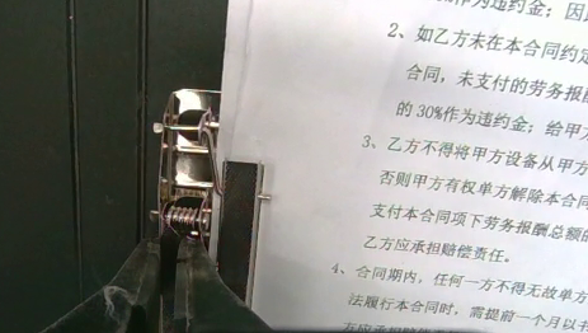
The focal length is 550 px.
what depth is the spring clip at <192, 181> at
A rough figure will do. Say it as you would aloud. fourteen centimetres
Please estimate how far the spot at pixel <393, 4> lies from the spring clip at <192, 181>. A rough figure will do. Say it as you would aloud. seven centimetres
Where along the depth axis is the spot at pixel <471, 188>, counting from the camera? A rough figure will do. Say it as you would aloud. fifteen centimetres
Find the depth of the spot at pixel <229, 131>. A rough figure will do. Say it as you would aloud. fourteen centimetres
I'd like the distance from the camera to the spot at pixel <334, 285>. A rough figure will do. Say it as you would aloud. sixteen centimetres
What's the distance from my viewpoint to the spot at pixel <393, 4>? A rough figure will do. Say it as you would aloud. fourteen centimetres
